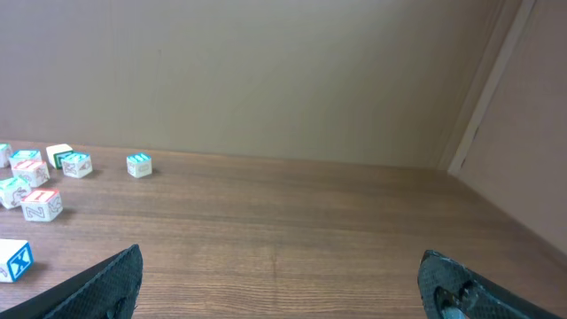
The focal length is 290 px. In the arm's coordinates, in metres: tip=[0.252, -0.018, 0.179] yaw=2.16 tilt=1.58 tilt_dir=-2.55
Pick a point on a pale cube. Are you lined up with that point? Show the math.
Pale cube: pixel (16, 257)
Spot straight below the gripper: below the image
Error right in the image ≈ -0.241 m
Error up in the image ≈ 0.142 m
Image right, in the arm's axes = (cos(yaw), sin(yaw)) = (cos(2.16), sin(2.16)) = (-0.556, 0.831)
Image up, in the arm's axes = (-sin(yaw), cos(yaw)) = (-0.831, -0.556)
Move = error right · image right + error up · image up = -0.241 · (-0.556, 0.831) + 0.142 · (-0.831, -0.556) = (0.016, -0.279) m
Target = tip + move = (0.252, -0.018) + (0.016, -0.279) = (0.268, -0.297) m
Distance to move = √(0.016² + (-0.279)²) = 0.279 m
Lined up (within 0.02 m)? 0.279 ≥ 0.02, so no
